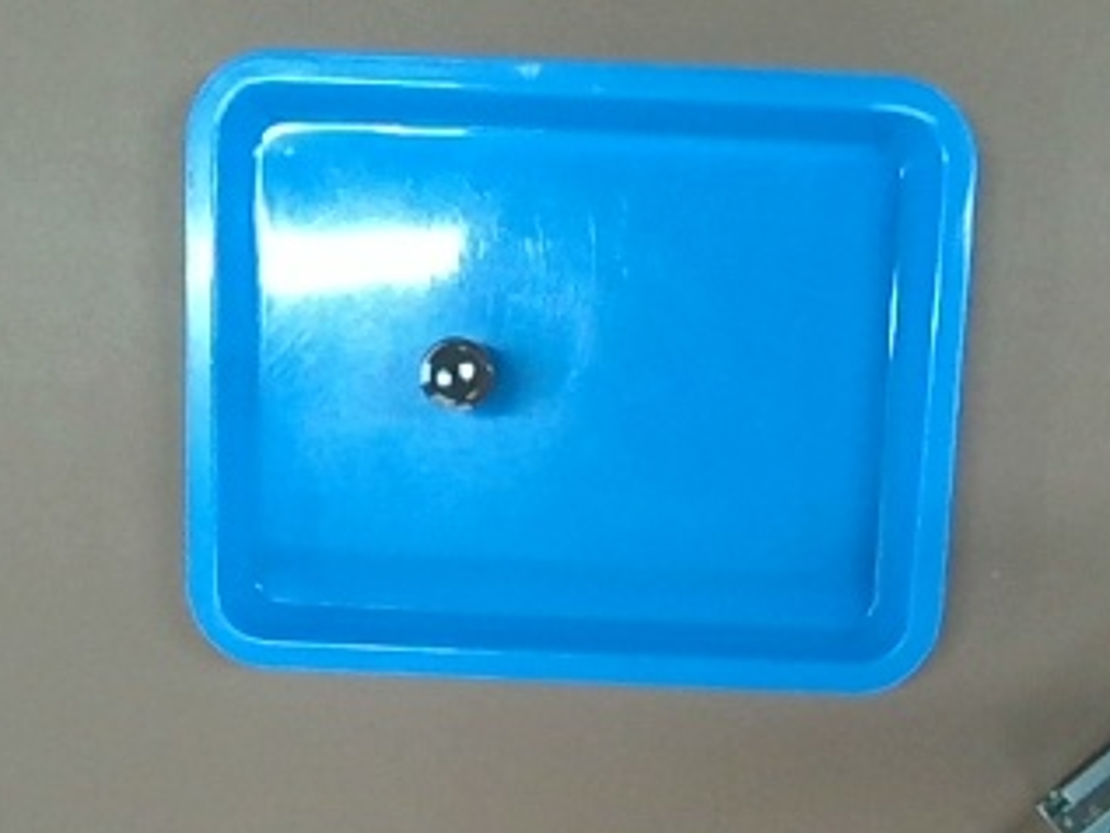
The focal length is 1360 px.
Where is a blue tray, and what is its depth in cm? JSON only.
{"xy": [705, 271], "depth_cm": 60.4}
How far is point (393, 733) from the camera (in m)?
0.638
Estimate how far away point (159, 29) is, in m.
0.586
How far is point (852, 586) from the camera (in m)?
0.628
